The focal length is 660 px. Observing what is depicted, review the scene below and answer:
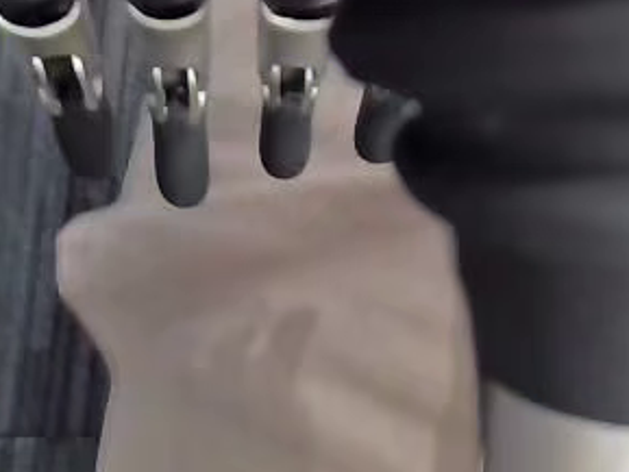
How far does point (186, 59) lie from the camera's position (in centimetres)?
13.9

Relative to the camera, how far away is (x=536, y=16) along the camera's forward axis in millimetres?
54

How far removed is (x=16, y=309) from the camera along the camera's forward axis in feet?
1.758

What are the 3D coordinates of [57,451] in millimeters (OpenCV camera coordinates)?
(-226, 189, 547)

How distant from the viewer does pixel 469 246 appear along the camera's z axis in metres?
0.064

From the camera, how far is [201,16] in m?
0.122

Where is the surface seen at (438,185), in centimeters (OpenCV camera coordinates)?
(1.2, -0.5, 6.5)

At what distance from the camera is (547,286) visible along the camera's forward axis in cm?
6.1

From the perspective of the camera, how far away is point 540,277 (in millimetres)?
61

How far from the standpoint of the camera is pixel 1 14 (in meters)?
0.108

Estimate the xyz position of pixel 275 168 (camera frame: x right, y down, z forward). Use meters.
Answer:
(-0.011, -0.017, 0.173)

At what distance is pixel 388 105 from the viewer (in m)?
0.125

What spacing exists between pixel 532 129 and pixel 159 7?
0.237 ft
